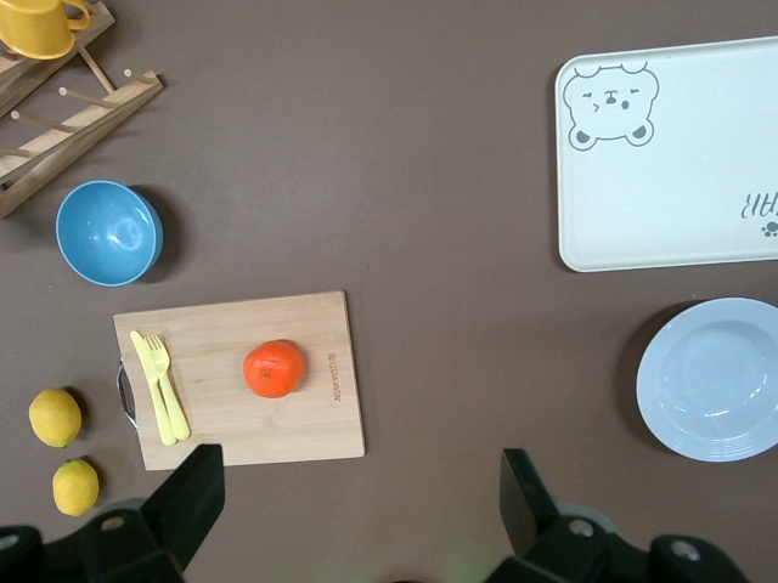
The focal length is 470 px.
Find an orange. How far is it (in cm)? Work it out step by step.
Location: (274, 367)
Endpoints: (249, 385), (299, 352)
Size in pixels = √((299 − 249)² + (385 − 352)²) = 60 px
True size ≈ 7.5 cm
Depth = focal length × true size ÷ size in pixels = 470 × 7.5 ÷ 60 = 58.8 cm
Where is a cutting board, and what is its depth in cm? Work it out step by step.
Location: (314, 424)
Endpoints: (134, 396), (354, 373)
Size in pixels = √((354 − 134)² + (396 − 373)²) = 221 px
True size ≈ 32.4 cm
Depth = focal length × true size ÷ size in pixels = 470 × 32.4 ÷ 221 = 68.9 cm
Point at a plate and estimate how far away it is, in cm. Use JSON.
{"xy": [709, 367], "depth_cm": 62.2}
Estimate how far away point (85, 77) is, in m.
0.624
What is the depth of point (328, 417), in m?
0.663
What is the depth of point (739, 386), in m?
0.625
